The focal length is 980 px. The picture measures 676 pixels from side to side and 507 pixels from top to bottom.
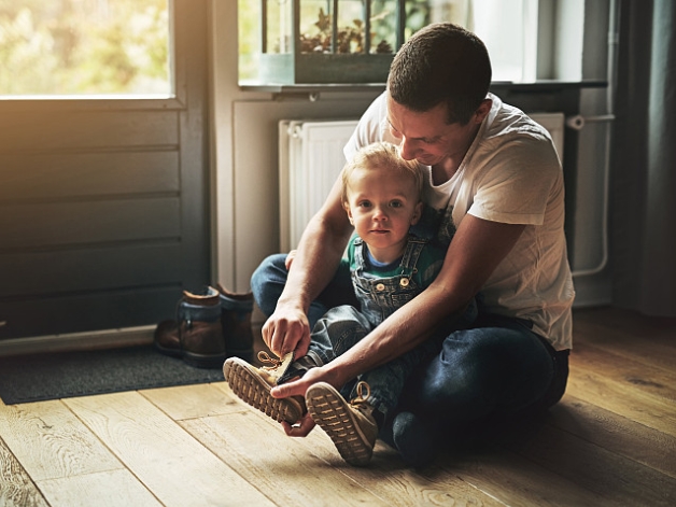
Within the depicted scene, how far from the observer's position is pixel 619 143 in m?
3.10

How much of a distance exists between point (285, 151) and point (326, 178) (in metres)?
0.15

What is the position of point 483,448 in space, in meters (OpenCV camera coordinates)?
(0.30, 0.40, 1.98)

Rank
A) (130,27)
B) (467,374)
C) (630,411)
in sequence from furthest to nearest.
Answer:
(130,27) > (630,411) > (467,374)

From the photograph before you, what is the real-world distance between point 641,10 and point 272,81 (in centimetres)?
114

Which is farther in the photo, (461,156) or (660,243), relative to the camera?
(660,243)

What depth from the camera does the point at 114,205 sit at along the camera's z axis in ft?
9.01

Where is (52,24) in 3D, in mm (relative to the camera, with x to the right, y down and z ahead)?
(-764, -613, 2607)

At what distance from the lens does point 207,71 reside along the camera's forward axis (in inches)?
111

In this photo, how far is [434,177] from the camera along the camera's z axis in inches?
82.3

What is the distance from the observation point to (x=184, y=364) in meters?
2.59

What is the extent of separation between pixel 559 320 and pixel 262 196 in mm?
1130

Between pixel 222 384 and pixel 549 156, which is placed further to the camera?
pixel 222 384

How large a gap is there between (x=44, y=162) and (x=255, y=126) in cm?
61

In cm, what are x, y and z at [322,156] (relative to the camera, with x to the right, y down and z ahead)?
(-4, -28, 280)

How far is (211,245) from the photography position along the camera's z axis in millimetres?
2912

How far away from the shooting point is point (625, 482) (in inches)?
71.7

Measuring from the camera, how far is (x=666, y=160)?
9.69 feet

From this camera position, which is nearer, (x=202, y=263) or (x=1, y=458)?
(x=1, y=458)

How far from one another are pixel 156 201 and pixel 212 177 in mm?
182

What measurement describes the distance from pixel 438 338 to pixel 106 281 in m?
1.16

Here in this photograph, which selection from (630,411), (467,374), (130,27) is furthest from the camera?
(130,27)

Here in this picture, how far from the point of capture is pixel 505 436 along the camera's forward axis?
2.05 meters
